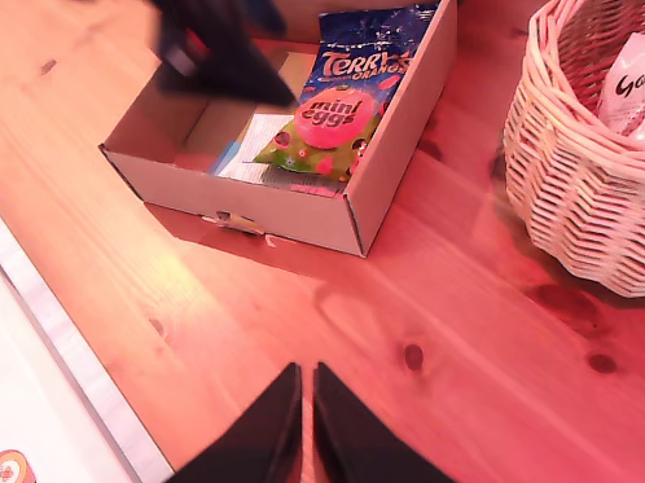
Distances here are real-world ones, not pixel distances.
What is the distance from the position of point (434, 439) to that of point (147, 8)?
0.54 metres

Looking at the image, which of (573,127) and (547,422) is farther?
(547,422)

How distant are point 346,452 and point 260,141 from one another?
41.0 cm

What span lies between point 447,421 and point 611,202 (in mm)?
145

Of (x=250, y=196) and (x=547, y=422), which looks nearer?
(x=547, y=422)

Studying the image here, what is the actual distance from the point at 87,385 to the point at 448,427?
24.1cm

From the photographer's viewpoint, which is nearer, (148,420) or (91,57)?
(148,420)

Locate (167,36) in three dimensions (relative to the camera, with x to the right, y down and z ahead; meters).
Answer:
(-0.072, -0.095, 0.273)

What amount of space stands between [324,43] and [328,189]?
0.15 meters

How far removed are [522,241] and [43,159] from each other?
424 millimetres

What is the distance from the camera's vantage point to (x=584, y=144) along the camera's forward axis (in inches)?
11.01

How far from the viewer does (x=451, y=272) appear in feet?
1.27

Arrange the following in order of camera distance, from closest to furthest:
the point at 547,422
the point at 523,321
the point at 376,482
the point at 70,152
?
1. the point at 376,482
2. the point at 547,422
3. the point at 523,321
4. the point at 70,152

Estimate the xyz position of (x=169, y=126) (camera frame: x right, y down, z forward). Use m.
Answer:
(-0.123, -0.092, 0.469)

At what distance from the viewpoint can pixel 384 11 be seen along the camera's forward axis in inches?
18.84

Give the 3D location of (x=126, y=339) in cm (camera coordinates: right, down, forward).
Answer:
(-13.9, 7.0, 40.9)

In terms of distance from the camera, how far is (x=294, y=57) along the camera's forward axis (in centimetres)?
53.4

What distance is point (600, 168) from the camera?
281 mm

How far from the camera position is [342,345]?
37.3 centimetres

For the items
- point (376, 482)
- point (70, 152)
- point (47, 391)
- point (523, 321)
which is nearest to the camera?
point (376, 482)

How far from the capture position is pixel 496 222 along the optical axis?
0.40 m

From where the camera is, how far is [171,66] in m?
0.29

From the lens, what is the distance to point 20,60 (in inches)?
25.18
